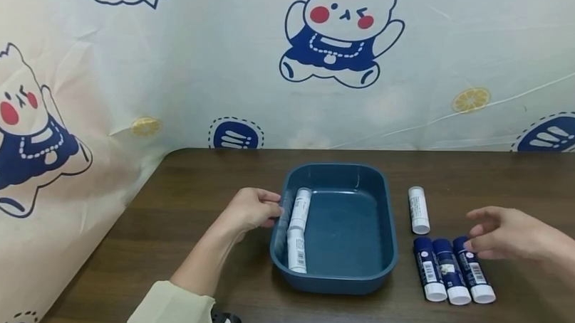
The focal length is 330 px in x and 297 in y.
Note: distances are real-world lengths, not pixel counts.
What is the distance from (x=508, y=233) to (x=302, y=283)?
0.254 meters

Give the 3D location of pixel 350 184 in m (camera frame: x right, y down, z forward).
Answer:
(0.106, 0.043, 0.562)

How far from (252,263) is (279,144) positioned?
0.329 m

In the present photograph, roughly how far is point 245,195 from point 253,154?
33.5cm

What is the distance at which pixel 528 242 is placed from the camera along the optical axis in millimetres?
337

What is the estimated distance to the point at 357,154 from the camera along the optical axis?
0.758 meters

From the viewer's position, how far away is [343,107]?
2.125 feet

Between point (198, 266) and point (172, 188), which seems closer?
point (198, 266)

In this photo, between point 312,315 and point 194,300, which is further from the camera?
point 312,315

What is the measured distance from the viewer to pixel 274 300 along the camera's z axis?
440 millimetres

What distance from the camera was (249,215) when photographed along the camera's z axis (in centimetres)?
41.1

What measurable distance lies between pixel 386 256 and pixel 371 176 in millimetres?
148

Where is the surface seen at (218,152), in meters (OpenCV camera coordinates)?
(-0.159, -0.023, 0.776)

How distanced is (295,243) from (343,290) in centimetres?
9.8

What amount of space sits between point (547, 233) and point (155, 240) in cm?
53.4

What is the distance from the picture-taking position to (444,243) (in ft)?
1.541

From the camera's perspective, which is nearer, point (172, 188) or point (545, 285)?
point (545, 285)

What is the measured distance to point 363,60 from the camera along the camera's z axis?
57.0cm

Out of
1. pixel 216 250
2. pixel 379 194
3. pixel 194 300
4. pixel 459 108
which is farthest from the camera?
pixel 459 108

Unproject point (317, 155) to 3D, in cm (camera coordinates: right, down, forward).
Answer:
(6.9, -1.5, 78.0)

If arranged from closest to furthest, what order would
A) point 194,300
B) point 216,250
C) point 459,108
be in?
point 194,300
point 216,250
point 459,108

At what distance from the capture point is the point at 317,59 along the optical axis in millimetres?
578

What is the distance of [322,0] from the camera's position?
0.509 m
